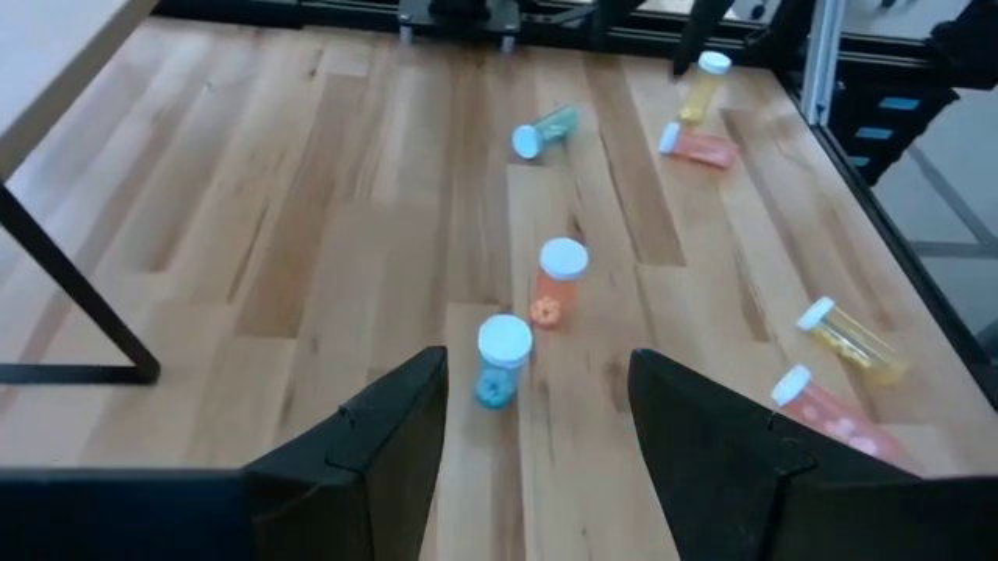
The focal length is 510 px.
[request] open gripper how much for the white cap @ column 563, row 251?
[reply] About 2.6 centimetres.
[request] From where this photo was taken, how far away is the yellow bottle @ column 714, row 63?
[reply] About 44.1 centimetres.
[request] Give an estimate of the distance between the white cap @ column 563, row 251 and the yellow bottle @ column 714, row 63.
[reply] About 28.1 centimetres.
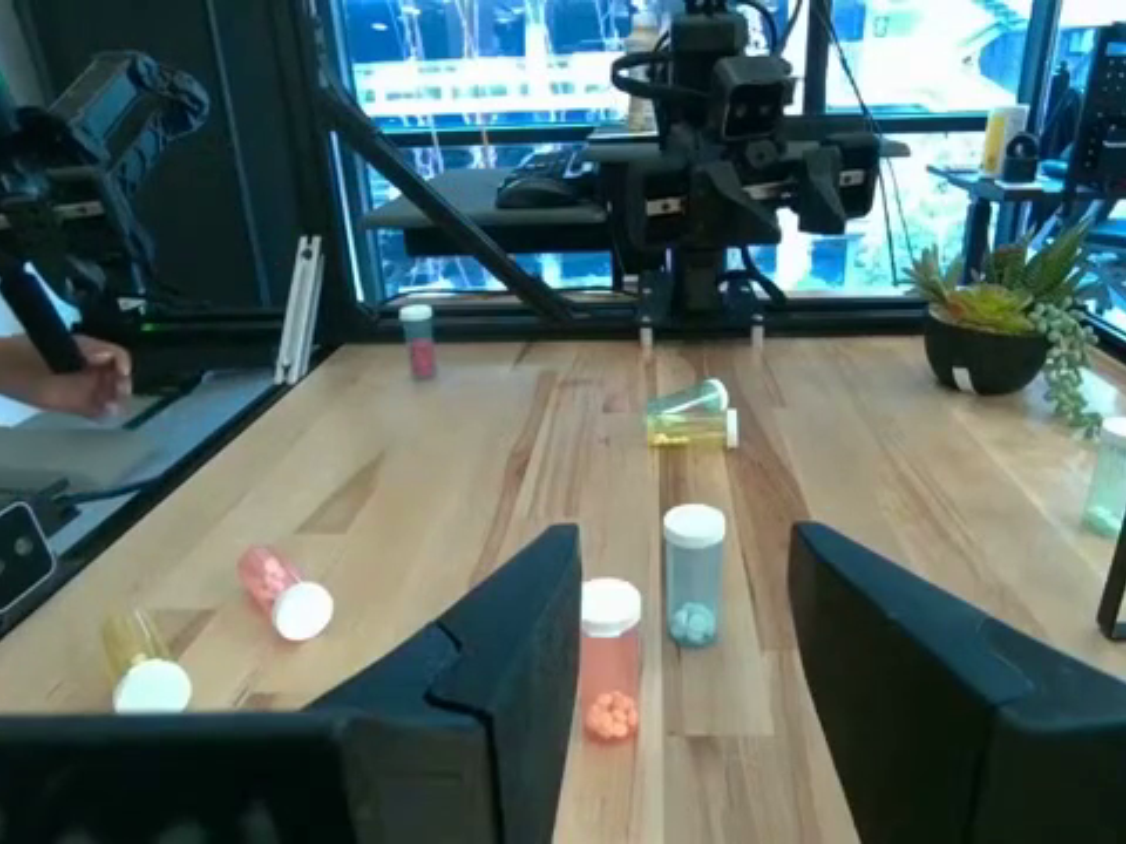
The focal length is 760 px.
[request] From where this photo was taken, how far away is the white cap @ column 306, row 601?
[reply] About 35.6 centimetres.
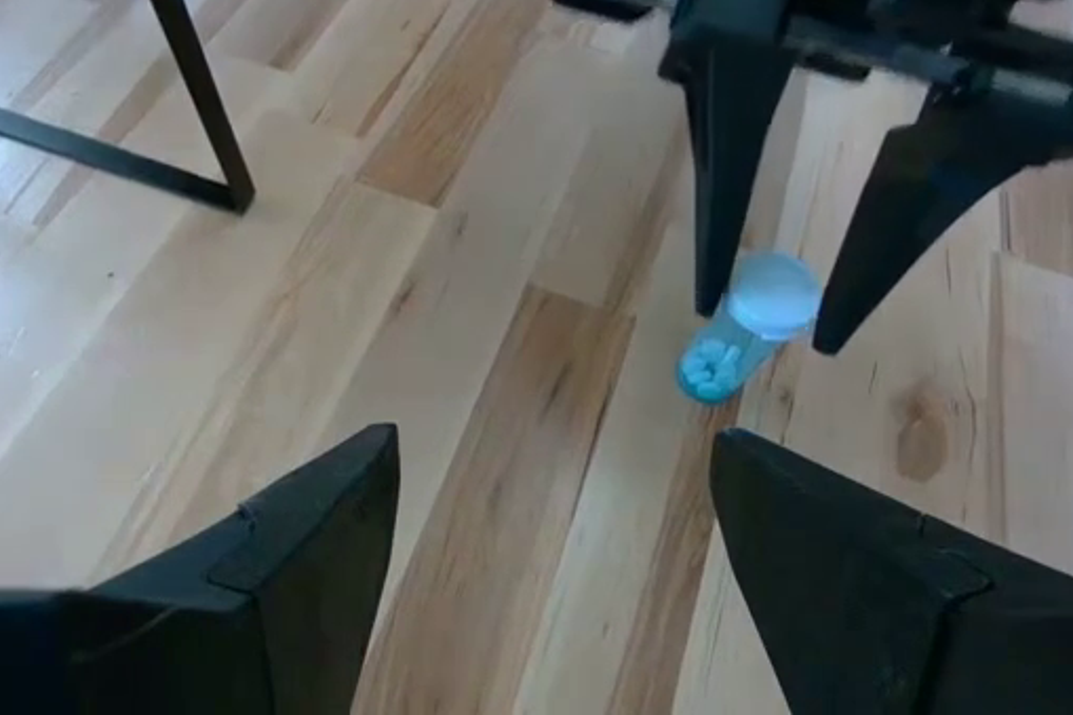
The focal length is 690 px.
[request] From where this photo was taken, how far away is the white cap?
[reply] About 19.2 centimetres.
